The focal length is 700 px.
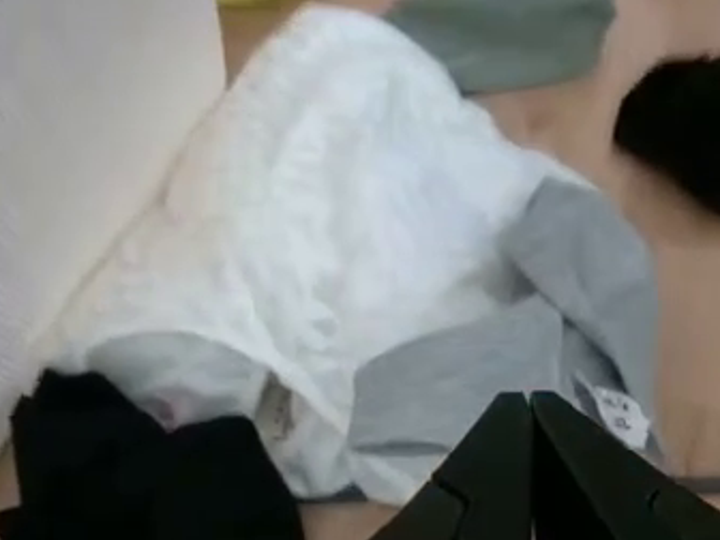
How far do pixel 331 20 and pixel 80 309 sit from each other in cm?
24.3

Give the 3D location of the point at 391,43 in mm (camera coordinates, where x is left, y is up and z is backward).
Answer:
(-22, 145, -453)

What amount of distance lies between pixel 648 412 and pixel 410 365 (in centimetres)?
12.5

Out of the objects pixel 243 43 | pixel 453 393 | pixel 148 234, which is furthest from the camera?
pixel 243 43

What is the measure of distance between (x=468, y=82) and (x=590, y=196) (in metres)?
0.160

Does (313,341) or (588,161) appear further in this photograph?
(588,161)

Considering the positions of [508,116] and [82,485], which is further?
[508,116]

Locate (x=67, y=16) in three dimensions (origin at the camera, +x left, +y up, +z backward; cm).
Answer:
(11.6, 10.2, -30.1)

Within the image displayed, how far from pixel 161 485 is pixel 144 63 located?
20.7 cm

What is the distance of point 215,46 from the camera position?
0.436 meters

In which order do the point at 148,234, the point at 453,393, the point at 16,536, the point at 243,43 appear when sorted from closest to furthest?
the point at 453,393
the point at 16,536
the point at 148,234
the point at 243,43

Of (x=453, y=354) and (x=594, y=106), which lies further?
(x=594, y=106)

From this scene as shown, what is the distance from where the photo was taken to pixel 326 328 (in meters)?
0.330

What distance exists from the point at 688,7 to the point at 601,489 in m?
0.562

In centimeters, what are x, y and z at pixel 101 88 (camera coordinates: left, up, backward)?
(11.8, 8.4, -34.4)

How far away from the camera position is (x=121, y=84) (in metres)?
0.359

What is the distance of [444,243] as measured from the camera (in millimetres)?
351

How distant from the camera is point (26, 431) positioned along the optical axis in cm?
33.8

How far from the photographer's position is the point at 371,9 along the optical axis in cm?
52.4

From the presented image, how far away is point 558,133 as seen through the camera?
46.9 centimetres

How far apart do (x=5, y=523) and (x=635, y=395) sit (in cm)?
30.0

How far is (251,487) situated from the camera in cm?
31.6

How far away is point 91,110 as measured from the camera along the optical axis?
1.120ft
